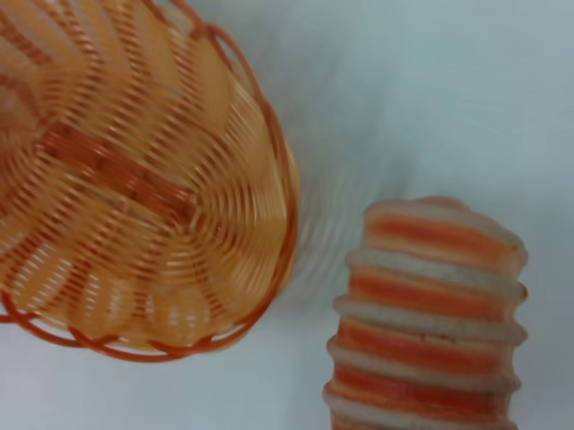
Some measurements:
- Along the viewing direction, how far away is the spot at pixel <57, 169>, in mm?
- 242 millimetres or so.
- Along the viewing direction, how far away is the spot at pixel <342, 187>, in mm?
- 229 millimetres or so.
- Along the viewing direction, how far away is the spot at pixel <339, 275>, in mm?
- 228 millimetres or so.
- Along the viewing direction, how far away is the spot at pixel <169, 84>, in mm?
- 230 millimetres or so.
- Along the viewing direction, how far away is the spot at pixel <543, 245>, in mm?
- 214 millimetres or so.
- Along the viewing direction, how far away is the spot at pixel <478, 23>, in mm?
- 222 millimetres or so.
